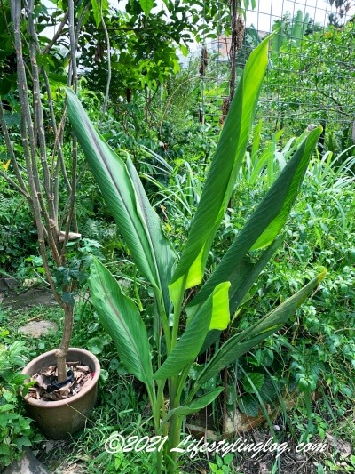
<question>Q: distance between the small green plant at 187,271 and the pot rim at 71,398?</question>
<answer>Around 74.4 cm</answer>
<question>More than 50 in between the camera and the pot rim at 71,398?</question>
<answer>Yes</answer>
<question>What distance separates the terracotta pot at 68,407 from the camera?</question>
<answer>Around 202.2 cm</answer>
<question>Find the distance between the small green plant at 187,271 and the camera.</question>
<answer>Around 165.4 cm</answer>
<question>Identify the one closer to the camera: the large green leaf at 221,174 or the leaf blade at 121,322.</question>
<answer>The large green leaf</answer>
